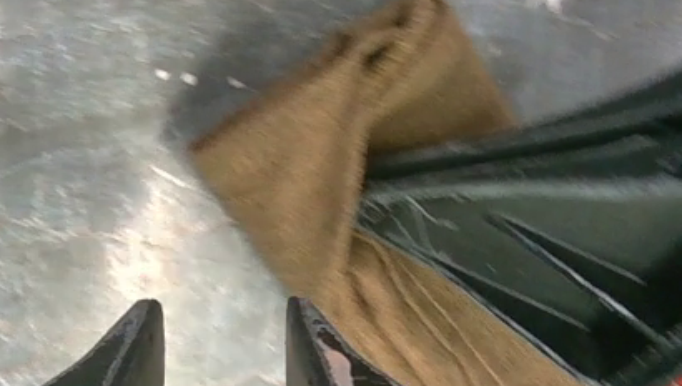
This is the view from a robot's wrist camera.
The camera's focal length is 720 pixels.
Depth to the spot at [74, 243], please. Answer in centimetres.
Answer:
18.4 cm
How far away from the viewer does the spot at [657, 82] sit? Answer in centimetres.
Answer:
18.6 cm
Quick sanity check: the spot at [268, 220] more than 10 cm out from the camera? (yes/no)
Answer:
yes
